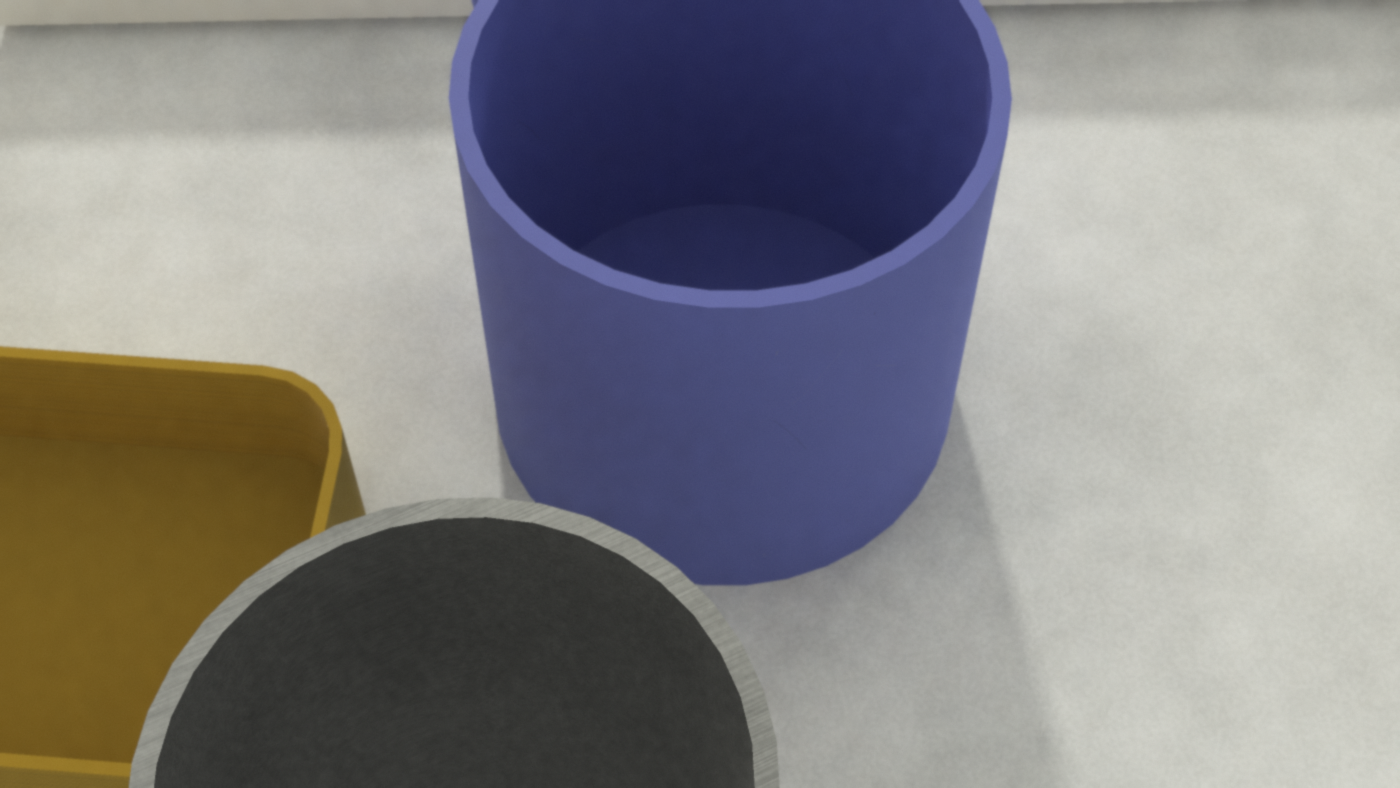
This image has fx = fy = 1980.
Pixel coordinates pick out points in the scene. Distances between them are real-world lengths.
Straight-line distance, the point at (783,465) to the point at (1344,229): 14.6 cm.
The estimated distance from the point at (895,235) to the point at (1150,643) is 9.0 cm.
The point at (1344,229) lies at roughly 39.6 cm from the camera.
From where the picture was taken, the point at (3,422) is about 36.1 cm away.
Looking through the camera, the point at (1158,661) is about 34.4 cm away.
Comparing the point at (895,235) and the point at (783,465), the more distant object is the point at (895,235).
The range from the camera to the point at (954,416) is 37.2 cm.
